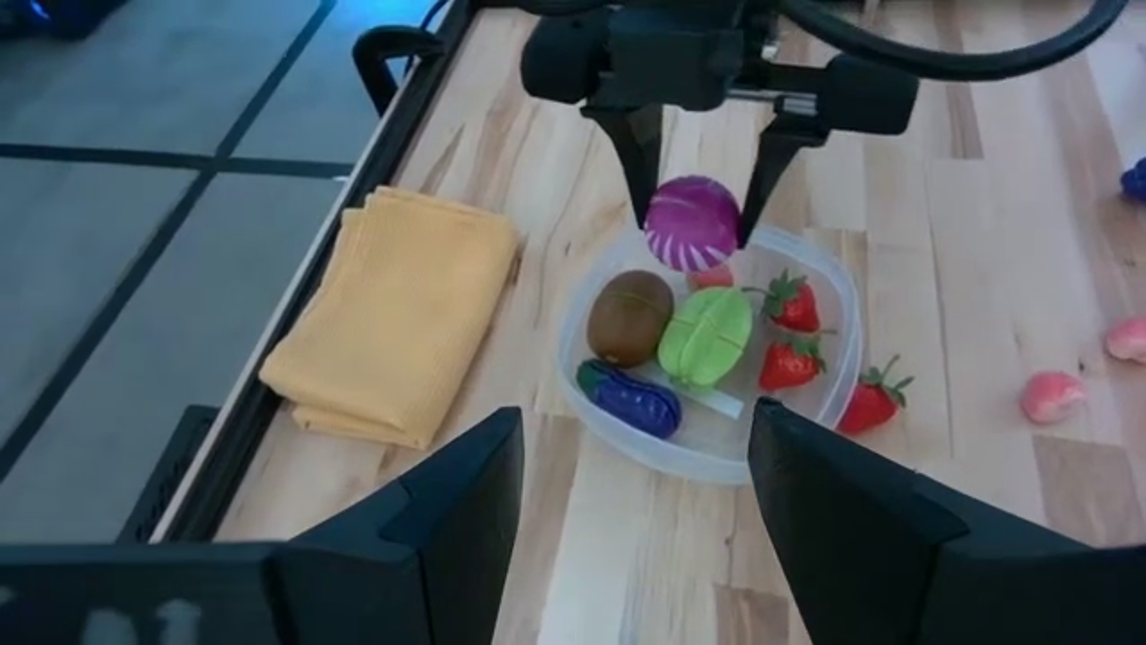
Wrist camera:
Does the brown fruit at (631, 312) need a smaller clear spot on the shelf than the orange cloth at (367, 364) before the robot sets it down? Yes
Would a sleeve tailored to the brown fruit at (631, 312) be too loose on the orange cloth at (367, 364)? No
